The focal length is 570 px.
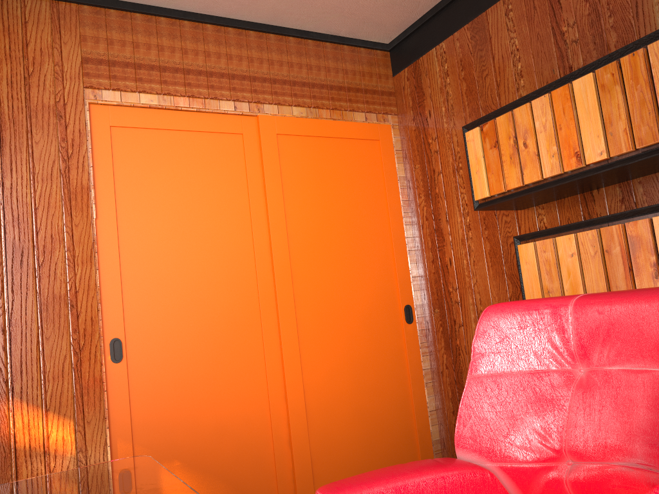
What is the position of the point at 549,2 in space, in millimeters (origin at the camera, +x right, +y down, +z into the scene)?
(966, -1076, 2508)

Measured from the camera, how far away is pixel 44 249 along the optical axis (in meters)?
2.44

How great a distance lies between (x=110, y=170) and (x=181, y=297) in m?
0.68

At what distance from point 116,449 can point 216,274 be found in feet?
2.96

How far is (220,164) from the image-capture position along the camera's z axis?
9.65 ft

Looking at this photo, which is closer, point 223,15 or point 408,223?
point 223,15

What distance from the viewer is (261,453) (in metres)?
2.81

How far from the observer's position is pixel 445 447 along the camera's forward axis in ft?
10.6

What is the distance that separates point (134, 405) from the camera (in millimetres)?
2563

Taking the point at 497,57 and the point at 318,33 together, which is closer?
the point at 497,57

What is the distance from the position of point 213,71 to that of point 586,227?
1952 millimetres

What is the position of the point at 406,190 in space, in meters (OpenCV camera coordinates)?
(0.46, -0.34, 3.45)

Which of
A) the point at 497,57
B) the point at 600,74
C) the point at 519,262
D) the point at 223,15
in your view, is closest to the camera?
the point at 600,74

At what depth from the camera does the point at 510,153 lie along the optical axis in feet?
7.64

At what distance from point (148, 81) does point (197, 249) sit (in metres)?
0.85

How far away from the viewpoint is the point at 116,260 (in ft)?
8.57

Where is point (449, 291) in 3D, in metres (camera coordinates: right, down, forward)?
(0.66, 0.25, 3.16)

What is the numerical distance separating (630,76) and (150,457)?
6.22 ft

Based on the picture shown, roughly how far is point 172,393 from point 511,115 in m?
1.93

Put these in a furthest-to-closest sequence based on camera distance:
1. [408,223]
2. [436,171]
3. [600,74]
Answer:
1. [408,223]
2. [436,171]
3. [600,74]

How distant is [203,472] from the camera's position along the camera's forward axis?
105 inches

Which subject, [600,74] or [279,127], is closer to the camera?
[600,74]

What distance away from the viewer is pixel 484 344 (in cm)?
128
